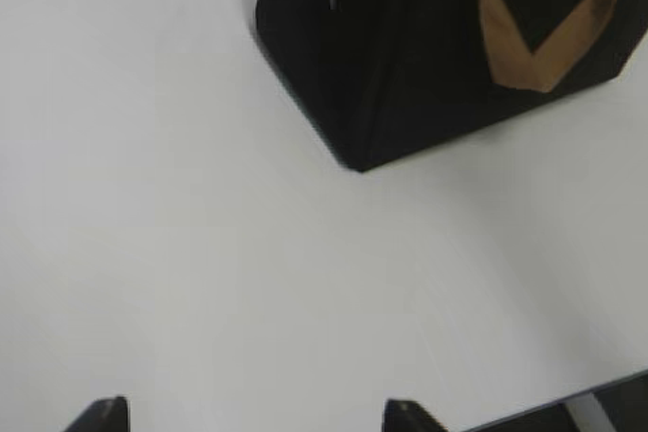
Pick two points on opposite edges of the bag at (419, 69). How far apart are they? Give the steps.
True size: about 25.7 cm
Edge pixels: (273, 69), (621, 69)
Size in the image = 621 - 273 = 348 px
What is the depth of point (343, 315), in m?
0.378
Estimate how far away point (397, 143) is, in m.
0.424
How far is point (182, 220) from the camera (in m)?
0.397
